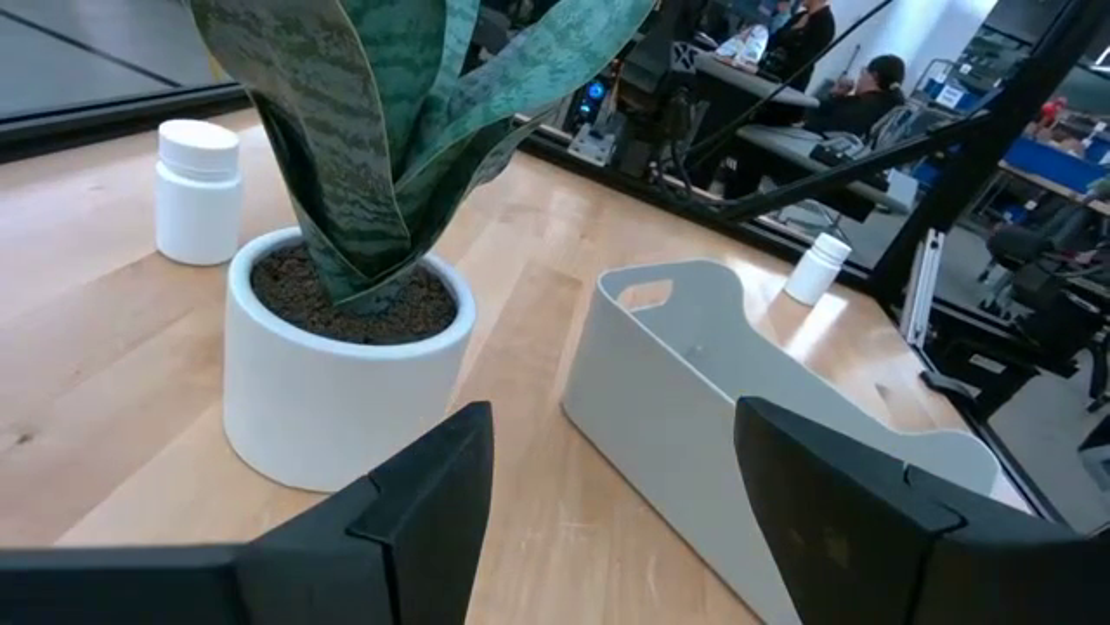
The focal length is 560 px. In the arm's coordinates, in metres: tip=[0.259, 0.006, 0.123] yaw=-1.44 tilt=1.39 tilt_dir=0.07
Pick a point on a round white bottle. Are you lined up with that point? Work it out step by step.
Round white bottle: at (198, 190)
Spot straight below the gripper: below the picture
Gap right in the picture ≈ -0.183 m
Gap up in the picture ≈ 0.203 m
Picture right, in the arm's axes = (cos(yaw), sin(yaw)) = (cos(-1.44), sin(-1.44)) = (0.130, -0.991)
Picture up, in the arm's axes = (-sin(yaw), cos(yaw)) = (0.991, 0.130)
Move = gap right × picture right + gap up × picture up = -0.183 × (0.130, -0.991) + 0.203 × (0.991, 0.130) = (0.177, 0.208) m
New position = tip + move = (0.259, 0.006) + (0.177, 0.208) = (0.436, 0.214) m
Length of the move = √(0.177² + 0.208²) = 0.273 m
Lined up (within 0.02 m)? 0.273 ≥ 0.02, so no
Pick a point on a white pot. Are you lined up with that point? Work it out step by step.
White pot: at (333, 401)
Spot straight below the gripper: below the picture
Gap right in the picture ≈ -0.067 m
Gap up in the picture ≈ 0.075 m
Picture right, in the arm's axes = (cos(yaw), sin(yaw)) = (cos(-1.44), sin(-1.44)) = (0.130, -0.991)
Picture up, in the arm's axes = (-sin(yaw), cos(yaw)) = (0.991, 0.130)
Move = gap right × picture right + gap up × picture up = -0.067 × (0.130, -0.991) + 0.075 × (0.991, 0.130) = (0.066, 0.076) m
New position = tip + move = (0.259, 0.006) + (0.066, 0.076) = (0.325, 0.082) m
Length of the move = √(0.066² + 0.076²) = 0.101 m
Lined up (within 0.02 m)? 0.101 ≥ 0.02, so no
